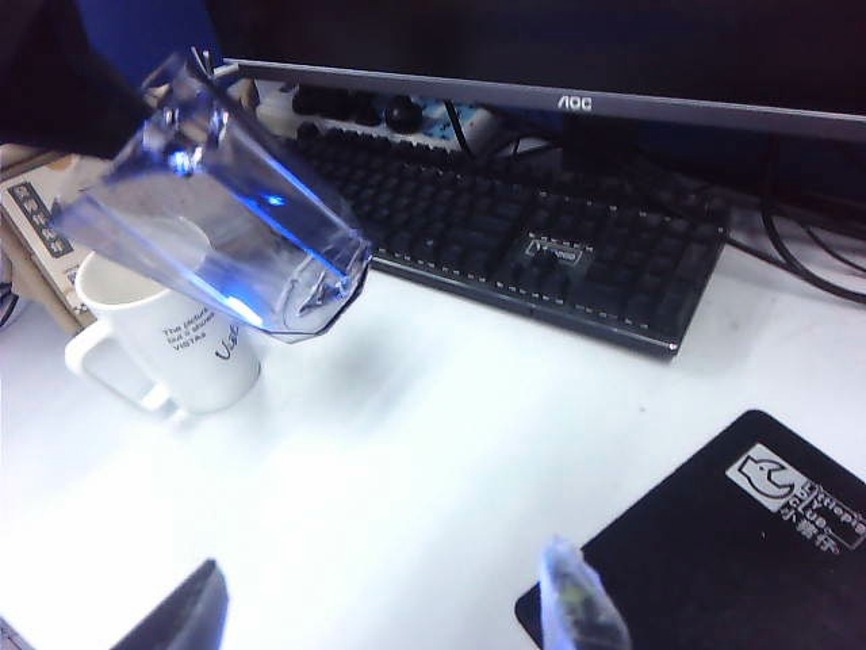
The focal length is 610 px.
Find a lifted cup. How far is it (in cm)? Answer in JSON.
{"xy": [232, 224], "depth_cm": 20.7}
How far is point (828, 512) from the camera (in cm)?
35.5
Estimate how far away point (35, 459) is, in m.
0.449
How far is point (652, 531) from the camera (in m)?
0.359
